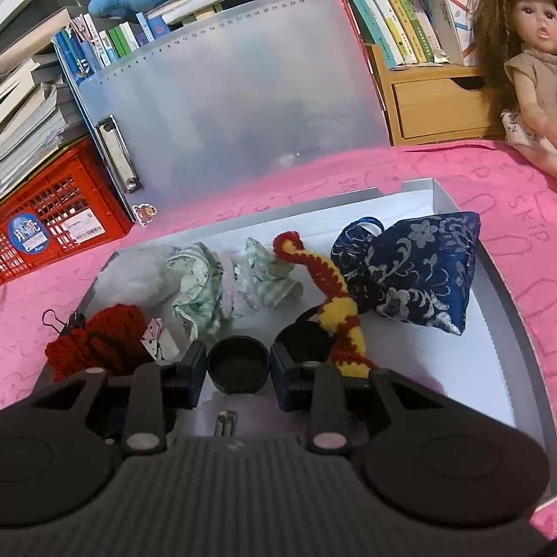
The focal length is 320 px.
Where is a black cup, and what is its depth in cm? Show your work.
Position in the image: (238, 369)
Opposite edges: (238, 335), (238, 393)
Size in the image = 393 - 335 = 58 px
Actual size ≈ 2.7 cm
Depth = focal length * actual size / size in the image = 320 * 2.7 / 58 = 14.9 cm
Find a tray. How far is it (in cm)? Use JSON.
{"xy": [494, 276], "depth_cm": 12.9}
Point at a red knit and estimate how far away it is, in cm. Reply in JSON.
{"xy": [99, 342], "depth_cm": 20.1}
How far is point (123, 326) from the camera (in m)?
0.212
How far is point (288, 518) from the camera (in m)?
0.037
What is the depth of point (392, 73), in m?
0.289
